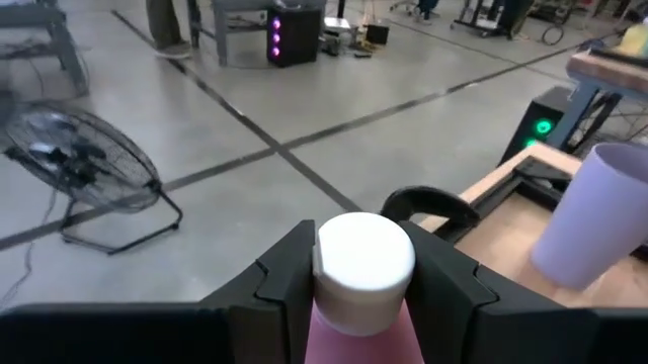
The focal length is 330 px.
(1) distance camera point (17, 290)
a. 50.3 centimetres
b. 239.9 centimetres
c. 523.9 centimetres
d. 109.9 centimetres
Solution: d. 109.9 centimetres
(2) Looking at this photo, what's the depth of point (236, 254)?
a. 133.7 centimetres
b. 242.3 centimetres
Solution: a. 133.7 centimetres
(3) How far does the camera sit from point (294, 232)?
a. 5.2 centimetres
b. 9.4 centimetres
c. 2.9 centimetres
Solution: b. 9.4 centimetres
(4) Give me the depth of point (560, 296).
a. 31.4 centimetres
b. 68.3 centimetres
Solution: a. 31.4 centimetres
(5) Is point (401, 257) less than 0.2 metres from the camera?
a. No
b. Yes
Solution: b. Yes
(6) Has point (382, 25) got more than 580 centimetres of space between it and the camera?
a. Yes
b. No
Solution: b. No
